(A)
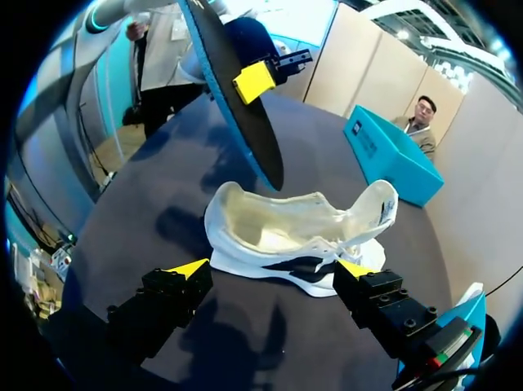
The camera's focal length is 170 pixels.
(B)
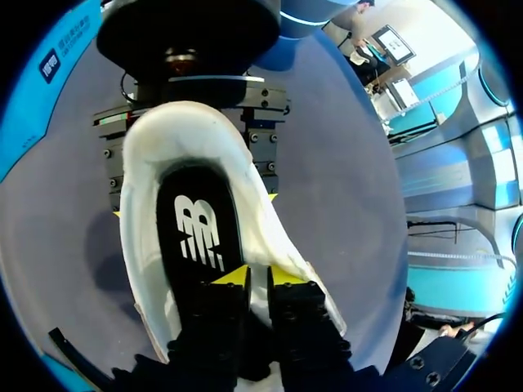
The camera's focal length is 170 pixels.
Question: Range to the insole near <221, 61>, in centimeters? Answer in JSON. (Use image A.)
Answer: {"result_cm": 7.5}

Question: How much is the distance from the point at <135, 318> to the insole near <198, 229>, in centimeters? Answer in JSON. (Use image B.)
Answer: {"result_cm": 14.1}

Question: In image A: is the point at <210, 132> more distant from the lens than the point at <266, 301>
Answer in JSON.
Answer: {"result": true}

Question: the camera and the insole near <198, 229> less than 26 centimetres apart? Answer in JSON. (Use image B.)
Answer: {"result": true}

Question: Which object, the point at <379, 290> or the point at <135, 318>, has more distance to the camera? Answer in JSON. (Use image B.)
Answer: {"result": "point at <379, 290>"}

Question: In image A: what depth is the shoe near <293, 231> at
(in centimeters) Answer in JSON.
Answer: {"result_cm": 22.8}

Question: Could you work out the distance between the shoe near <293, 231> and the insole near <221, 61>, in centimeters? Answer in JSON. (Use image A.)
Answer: {"result_cm": 20.7}

